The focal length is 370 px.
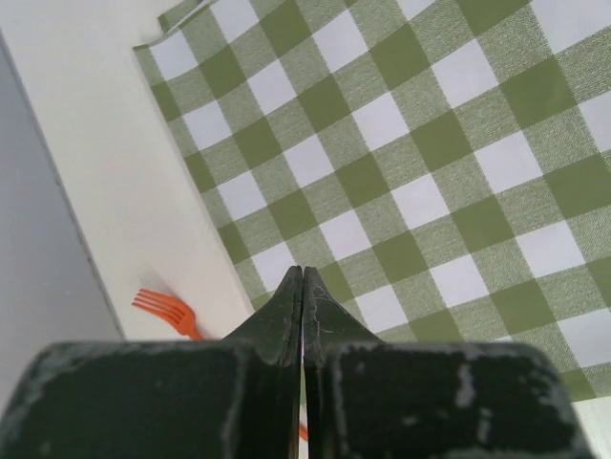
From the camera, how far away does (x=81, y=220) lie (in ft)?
0.994

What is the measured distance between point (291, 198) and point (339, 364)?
8.03 inches

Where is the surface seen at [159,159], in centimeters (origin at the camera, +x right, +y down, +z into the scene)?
(-10.6, -5.1, 26.5)

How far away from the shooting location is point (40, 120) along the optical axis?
299 mm

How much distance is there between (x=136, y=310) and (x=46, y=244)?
4.48 inches

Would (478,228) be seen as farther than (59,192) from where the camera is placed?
No

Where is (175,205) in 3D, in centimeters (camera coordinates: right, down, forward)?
(-9.6, -1.8, 26.8)

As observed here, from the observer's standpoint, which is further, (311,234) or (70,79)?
(70,79)

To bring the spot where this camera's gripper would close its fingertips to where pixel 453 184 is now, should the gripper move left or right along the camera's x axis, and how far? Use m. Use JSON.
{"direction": "right", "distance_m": 0.081}

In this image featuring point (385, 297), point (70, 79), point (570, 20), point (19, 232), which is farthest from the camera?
point (19, 232)

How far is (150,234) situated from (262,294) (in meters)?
0.100

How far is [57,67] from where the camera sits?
28.2cm

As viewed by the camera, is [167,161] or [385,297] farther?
[167,161]

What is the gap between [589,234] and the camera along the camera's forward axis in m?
0.184

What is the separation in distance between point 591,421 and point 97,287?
40.1 cm

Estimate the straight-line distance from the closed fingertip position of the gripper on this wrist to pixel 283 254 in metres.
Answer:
0.096

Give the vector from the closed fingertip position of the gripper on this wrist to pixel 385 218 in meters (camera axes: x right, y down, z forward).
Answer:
(0.047, -0.025, 0.068)

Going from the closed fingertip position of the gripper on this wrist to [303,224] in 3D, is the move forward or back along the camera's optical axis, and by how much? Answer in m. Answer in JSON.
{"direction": "forward", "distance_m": 0.086}

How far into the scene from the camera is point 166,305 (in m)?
0.282

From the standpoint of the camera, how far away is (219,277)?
266 millimetres

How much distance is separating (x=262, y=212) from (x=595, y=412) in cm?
22.0

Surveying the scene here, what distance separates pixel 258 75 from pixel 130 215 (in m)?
0.146

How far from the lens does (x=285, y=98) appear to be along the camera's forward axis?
0.225 meters

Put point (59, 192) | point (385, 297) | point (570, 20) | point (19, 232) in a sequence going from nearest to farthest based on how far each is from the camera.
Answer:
1. point (570, 20)
2. point (385, 297)
3. point (19, 232)
4. point (59, 192)

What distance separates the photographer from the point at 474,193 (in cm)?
19.9

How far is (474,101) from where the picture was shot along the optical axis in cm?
19.1

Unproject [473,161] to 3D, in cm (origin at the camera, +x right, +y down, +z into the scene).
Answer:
(8.7, -3.7, 19.6)
